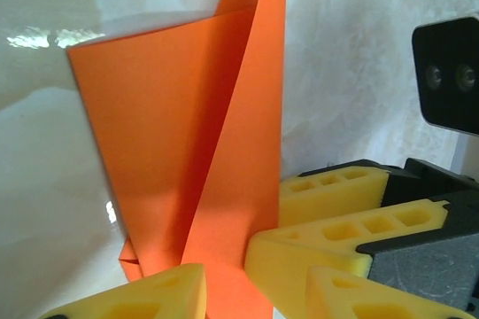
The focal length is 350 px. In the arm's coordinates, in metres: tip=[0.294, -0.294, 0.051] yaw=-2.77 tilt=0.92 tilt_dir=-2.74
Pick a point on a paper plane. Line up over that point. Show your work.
Paper plane: at (197, 141)
Going straight down, the gripper lands at: (176, 234)
Error right in the picture ≈ 0.013 m
Error up in the picture ≈ 0.027 m
Picture right, in the arm's axes = (cos(yaw), sin(yaw)) = (cos(-2.77), sin(-2.77)) = (-0.932, -0.363)
Picture up, in the arm's axes = (-sin(yaw), cos(yaw)) = (0.363, -0.932)
Move = error right · picture right + error up · picture up = 0.013 · (-0.932, -0.363) + 0.027 · (0.363, -0.932) = (-0.002, -0.030) m
New position = tip + move = (0.294, -0.294) + (-0.002, -0.030) = (0.292, -0.324) m
Length of the move = √((-0.002)² + (-0.030)²) = 0.030 m
Already lined up (within 0.02 m)? 0.030 ≥ 0.02, so no
